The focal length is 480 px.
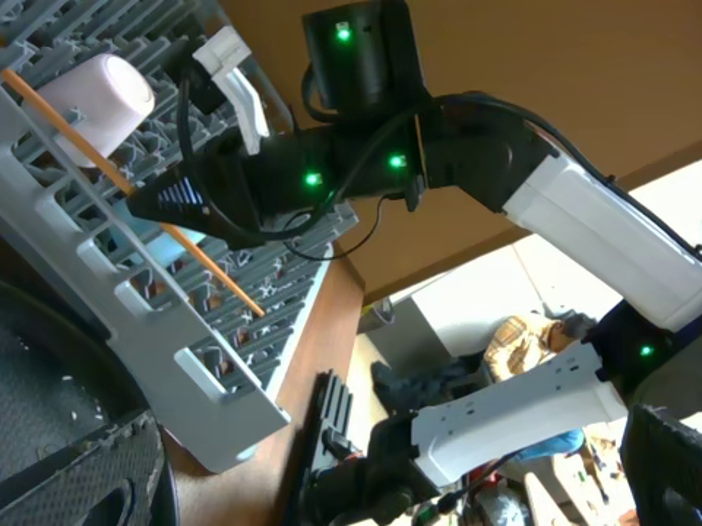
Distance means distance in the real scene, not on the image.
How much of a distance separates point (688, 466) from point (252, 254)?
0.587 m

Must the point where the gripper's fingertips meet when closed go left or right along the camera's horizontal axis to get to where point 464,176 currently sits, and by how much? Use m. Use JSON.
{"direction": "right", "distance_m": 0.067}

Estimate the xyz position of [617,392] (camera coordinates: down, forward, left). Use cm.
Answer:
(10.9, 37.9, -22.5)

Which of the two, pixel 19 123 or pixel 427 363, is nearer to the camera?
pixel 19 123

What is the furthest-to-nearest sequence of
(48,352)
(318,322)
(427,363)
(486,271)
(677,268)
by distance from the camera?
(427,363) → (486,271) → (318,322) → (48,352) → (677,268)

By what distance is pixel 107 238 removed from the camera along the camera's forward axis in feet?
1.273

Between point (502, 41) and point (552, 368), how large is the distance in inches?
23.02

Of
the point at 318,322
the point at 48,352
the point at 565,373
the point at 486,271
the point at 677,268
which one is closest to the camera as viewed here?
the point at 677,268

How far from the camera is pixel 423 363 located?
305.1cm

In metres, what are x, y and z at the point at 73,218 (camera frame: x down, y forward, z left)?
(-0.033, 0.372, 0.205)

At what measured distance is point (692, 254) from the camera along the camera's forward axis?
347mm

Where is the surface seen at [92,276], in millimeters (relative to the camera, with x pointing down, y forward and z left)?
(11, 376, 194)

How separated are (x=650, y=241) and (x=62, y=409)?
44.6 cm

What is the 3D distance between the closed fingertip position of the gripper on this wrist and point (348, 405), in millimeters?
616

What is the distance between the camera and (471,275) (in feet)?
9.219

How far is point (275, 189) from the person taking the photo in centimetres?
33.1

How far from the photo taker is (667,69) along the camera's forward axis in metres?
0.748

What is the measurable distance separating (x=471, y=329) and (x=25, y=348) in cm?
279.3

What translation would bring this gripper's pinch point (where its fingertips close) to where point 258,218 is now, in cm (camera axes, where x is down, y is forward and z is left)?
(-6.4, 23.4, 7.0)

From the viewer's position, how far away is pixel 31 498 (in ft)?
0.219

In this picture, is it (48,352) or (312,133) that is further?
(48,352)

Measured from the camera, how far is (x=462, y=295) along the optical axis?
9.406 feet

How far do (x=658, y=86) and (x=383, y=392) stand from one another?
2.340m

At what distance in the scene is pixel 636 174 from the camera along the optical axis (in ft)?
2.731

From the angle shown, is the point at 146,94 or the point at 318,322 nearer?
the point at 146,94

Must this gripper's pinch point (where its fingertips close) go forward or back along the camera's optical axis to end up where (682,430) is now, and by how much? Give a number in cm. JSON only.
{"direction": "back", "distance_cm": 2.1}

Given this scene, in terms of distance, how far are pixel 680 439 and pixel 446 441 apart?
0.398m
